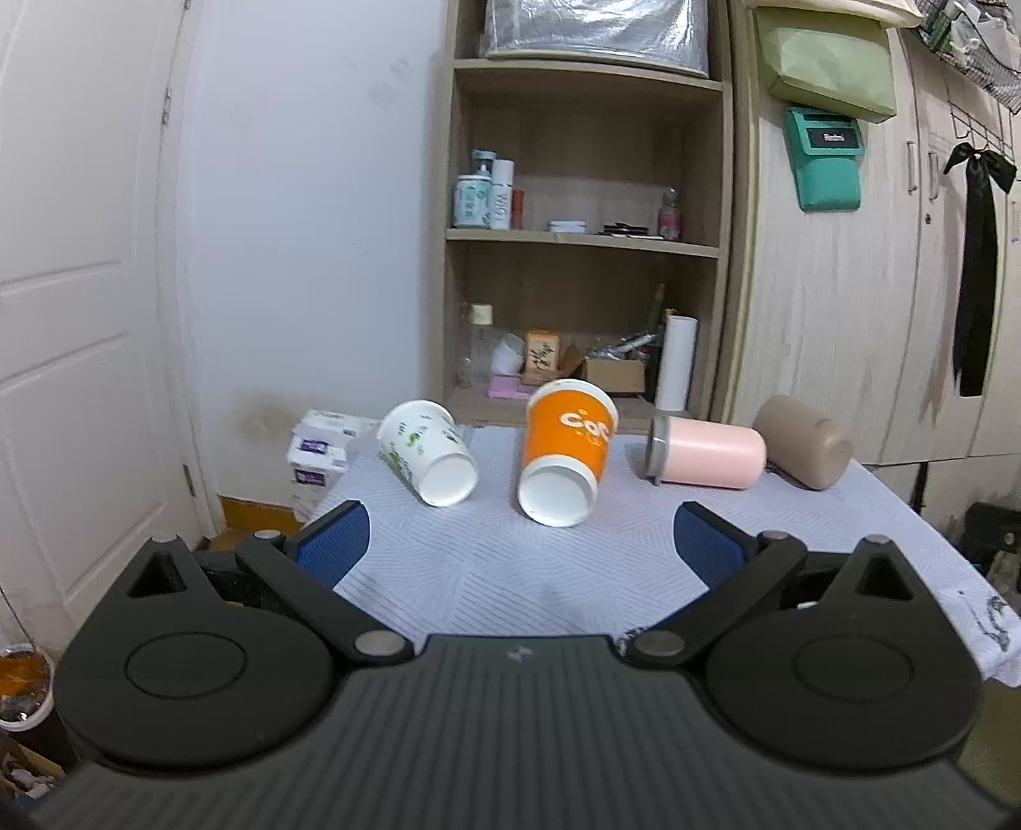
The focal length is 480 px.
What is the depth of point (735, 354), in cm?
72.9
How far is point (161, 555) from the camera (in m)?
0.073
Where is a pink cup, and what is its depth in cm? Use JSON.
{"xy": [709, 449], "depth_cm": 41.7}
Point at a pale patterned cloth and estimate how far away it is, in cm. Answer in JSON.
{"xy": [498, 575], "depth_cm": 30.8}
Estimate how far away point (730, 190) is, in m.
0.695
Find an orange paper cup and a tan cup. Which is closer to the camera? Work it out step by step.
Orange paper cup: pixel (568, 451), depth ≈ 36.4 cm
Tan cup: pixel (806, 441), depth ≈ 41.9 cm
Depths: 36.4 < 41.9
Answer: orange paper cup
